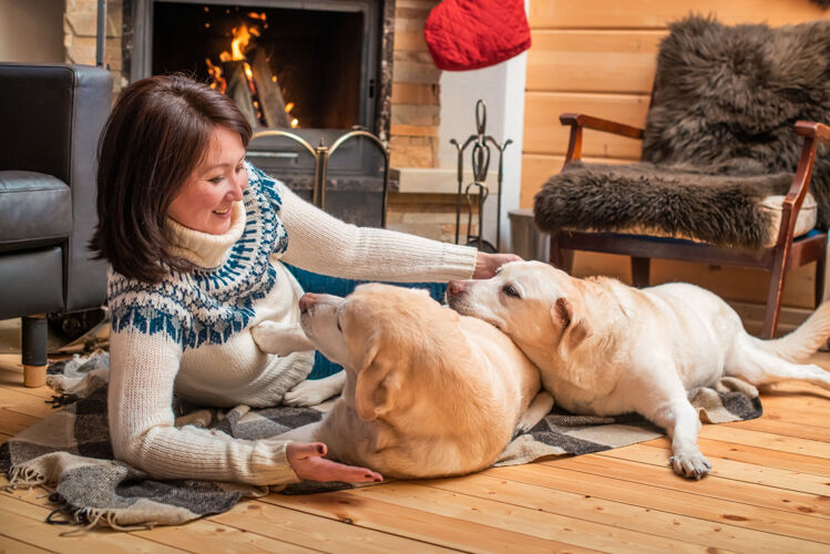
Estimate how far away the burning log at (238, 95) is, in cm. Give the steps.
Edge pixels: (239, 60), (253, 129)
Physical size ≈ 30.6 cm
Size in pixels = √((253 − 239)² + (129 − 60)²) = 70 px
Focal length ≈ 860 px
Distance from the camera = focal length × physical size ÷ size in pixels = 860 × 30.6 ÷ 70 = 375.9 cm
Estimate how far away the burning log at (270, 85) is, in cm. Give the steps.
Edge pixels: (254, 47), (282, 129)
Physical size ≈ 38.0 cm
Size in pixels = √((282 − 254)² + (129 − 47)²) = 87 px
Distance from the camera = focal length × physical size ÷ size in pixels = 860 × 38.0 ÷ 87 = 375.6 cm
